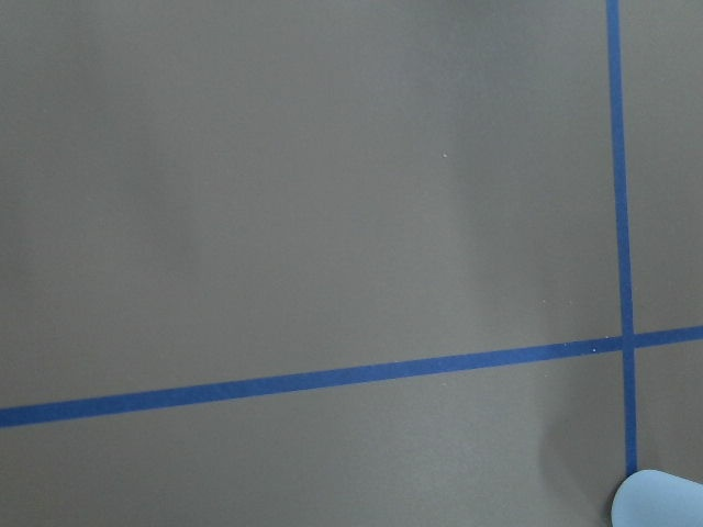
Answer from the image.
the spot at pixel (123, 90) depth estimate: 0.286m.
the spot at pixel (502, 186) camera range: 0.353m.
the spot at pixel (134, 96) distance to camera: 0.288m.
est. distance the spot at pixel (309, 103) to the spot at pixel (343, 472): 0.222m.
